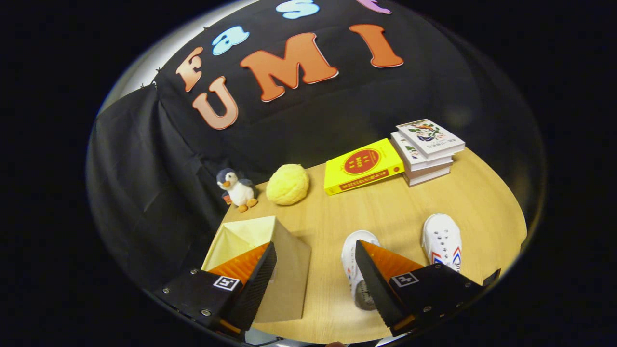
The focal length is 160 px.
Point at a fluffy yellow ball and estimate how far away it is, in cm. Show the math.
Position in the image: (288, 184)
Opposite edges: (267, 184), (309, 184)
Span in the image = 309 - 267 = 42 px
Actual span ≈ 14.6 cm
Distance = focal length · actual span / span in the image = 160 · 14.6 / 42 = 55.6 cm
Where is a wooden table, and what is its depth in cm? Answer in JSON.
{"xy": [385, 212], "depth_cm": 38.0}
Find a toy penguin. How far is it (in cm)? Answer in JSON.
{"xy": [236, 189], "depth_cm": 64.4}
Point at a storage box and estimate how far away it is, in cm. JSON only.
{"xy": [287, 273], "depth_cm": 24.6}
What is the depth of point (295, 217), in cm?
50.8
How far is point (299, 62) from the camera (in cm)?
46.9
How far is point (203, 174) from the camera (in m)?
0.939
